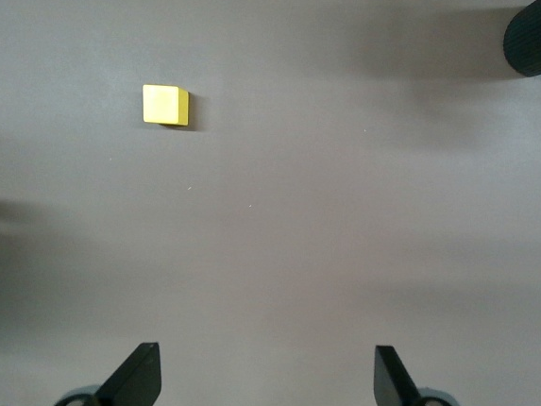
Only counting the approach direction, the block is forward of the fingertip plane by 36.4 cm.
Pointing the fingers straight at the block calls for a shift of 16.2 cm to the left and 17.9 cm up.
